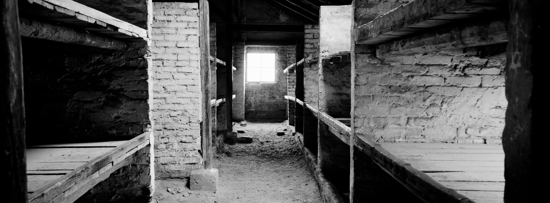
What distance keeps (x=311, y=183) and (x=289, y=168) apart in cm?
107

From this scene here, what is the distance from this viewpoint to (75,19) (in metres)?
1.68

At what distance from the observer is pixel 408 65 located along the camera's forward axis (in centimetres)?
252

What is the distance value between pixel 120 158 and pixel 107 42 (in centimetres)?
86

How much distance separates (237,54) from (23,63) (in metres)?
8.47

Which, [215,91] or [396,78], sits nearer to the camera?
[396,78]

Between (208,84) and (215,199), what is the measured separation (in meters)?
1.61

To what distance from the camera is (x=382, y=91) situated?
2.55 meters

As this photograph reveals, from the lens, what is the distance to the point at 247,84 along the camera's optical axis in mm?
12086

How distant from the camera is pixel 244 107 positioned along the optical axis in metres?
11.2

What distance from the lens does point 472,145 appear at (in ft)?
8.01

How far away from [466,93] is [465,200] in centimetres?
154

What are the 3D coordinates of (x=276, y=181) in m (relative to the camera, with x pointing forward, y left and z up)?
(5.31, -0.03, -1.37)

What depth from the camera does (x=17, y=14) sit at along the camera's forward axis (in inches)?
42.7

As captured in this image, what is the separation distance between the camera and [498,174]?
1.70 m

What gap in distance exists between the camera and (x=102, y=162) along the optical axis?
196cm

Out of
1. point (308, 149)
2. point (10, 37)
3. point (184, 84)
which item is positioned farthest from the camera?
point (308, 149)

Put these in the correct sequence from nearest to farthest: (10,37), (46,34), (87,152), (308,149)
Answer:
(10,37)
(46,34)
(87,152)
(308,149)

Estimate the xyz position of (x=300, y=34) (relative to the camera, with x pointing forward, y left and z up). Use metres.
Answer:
(9.66, -0.80, 2.07)

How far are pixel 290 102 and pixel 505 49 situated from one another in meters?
6.99

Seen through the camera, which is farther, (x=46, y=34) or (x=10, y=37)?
(x=46, y=34)

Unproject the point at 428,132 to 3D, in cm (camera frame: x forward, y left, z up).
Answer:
(254, -125, -25)
